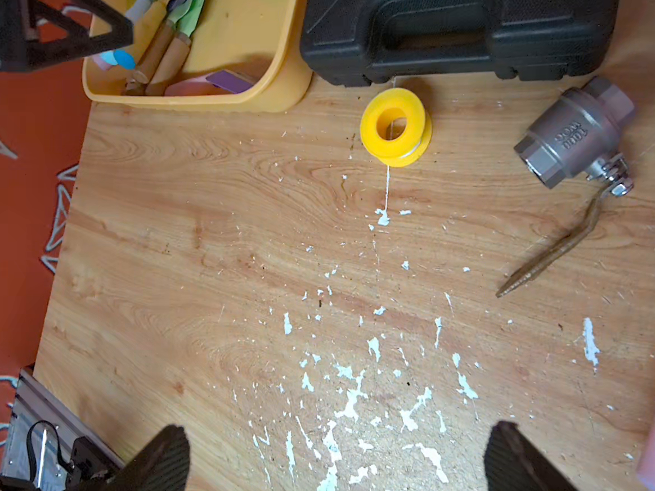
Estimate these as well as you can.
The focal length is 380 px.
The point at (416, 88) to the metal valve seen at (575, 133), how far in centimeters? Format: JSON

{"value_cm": 14.5}

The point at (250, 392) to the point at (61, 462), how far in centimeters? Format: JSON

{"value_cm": 33.1}

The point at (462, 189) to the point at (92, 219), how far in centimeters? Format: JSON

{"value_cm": 56.4}

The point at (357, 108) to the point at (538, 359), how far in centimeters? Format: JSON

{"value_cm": 25.5}

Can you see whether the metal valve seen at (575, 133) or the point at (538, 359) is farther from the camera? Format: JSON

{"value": "point at (538, 359)"}

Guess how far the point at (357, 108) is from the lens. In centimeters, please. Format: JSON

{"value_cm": 36.6}

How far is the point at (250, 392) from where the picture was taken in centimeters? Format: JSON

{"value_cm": 40.4}

